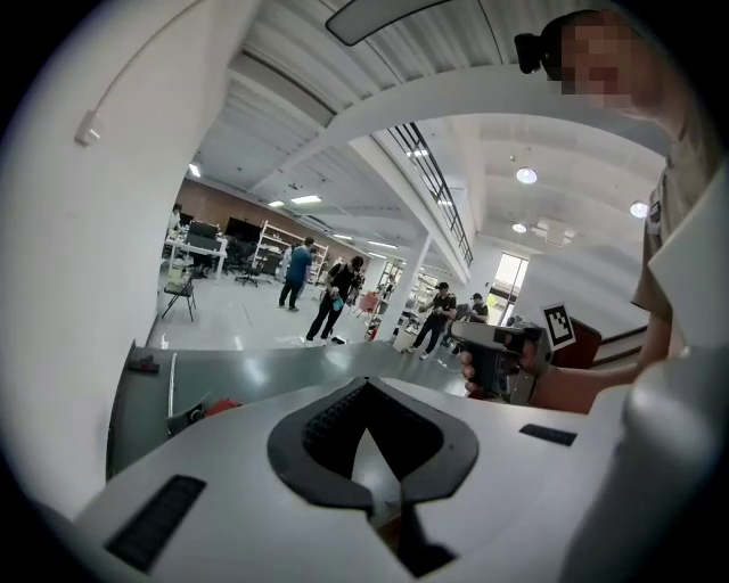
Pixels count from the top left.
Operator: Is pixel [385, 346] less than 1.8 meters away from where the picture was taken?
Robot: no
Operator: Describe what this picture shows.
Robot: A fisheye view past a gripper with black jaws shows a grey-green tabletop, a person on the right holding a device with a black-and-white marker, and several people standing in a bright, white-floored workspace behind.
Operator: What's the distance from my viewpoint to the spot located at [222, 404], in meters? A rough figure will do. Tell me briefly.
Robot: The spot located at [222, 404] sits about 0.6 meters away.
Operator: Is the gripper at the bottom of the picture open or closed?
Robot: The gripper's jaws look partly open, with a gap between them.
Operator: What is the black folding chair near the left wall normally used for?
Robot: Sitting on
Operator: Please identify which of pixel [229, 276] and pixel [251, 388] is nearest the camera. Tell me briefly.
Robot: It looks like pixel [251, 388] is nearer.
Operator: Does the gap between the lens and pixel [494, 224] exceed 10 meters?
Robot: no
